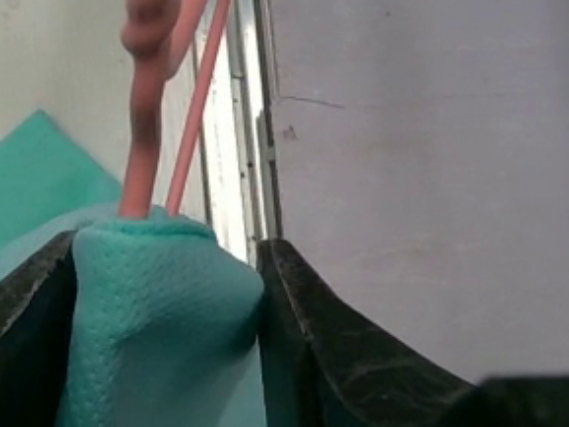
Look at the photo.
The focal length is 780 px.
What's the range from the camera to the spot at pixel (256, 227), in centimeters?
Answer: 45.1
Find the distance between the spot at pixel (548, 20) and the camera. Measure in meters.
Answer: 0.524
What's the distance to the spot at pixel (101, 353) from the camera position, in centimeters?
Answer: 11.4
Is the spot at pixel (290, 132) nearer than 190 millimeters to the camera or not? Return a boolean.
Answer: false
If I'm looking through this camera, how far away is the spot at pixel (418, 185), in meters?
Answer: 0.481
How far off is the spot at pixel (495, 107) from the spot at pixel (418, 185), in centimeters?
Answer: 7.7
